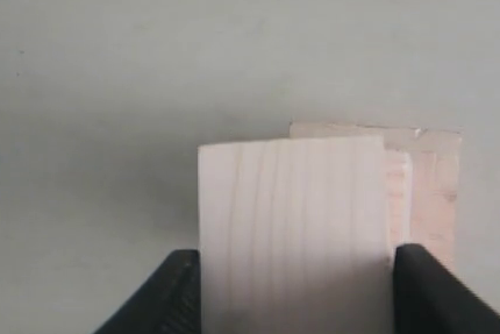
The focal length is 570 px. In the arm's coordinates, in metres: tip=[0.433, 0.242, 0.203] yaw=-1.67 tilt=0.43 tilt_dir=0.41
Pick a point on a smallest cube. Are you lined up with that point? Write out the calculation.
Smallest cube: pixel (290, 212)
Going straight down, the gripper lands at: (295, 291)
Offset right in the picture ≈ -0.001 m
Offset up in the picture ≈ 0.017 m
Picture right, in the arm's axes = (cos(yaw), sin(yaw)) = (cos(-1.67), sin(-1.67)) = (-0.099, -0.995)
Picture up, in the arm's axes = (-sin(yaw), cos(yaw)) = (0.995, -0.099)
Move = offset right × picture right + offset up × picture up = -0.001 × (-0.099, -0.995) + 0.017 × (0.995, -0.099) = (0.017, -0.001) m
Target = tip + move = (0.433, 0.242) + (0.017, -0.001) = (0.450, 0.241) m
Distance to move = √(0.017² + (-0.001)²) = 0.017 m
Lined up (within 0.02 m)? 0.017 < 0.02, so yes
